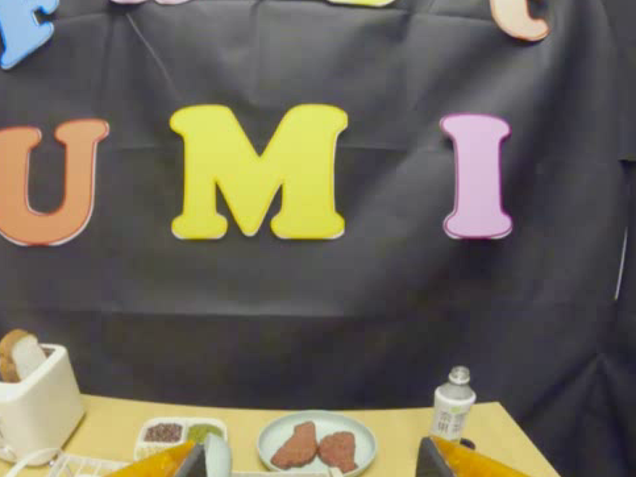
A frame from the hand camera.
checking depth order, point [30, 119] or the white toaster seen at [25, 410] nearer the camera? Format: JSON
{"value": "white toaster seen at [25, 410]"}

Report the depth value at the small bottle seen at [452, 405]. [centimeters] Round it. Format: JSON
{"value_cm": 52}

Need depth of point [173, 290] from the camera. [centimeters] Round it. Format: JSON
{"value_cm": 81}

Report the depth value at point [187, 7]. [centimeters] Round it. Format: JSON
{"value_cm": 73}

Tell me the distance from the viewpoint to point [245, 74]. [centimeters] Round it. Format: JSON
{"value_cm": 77}

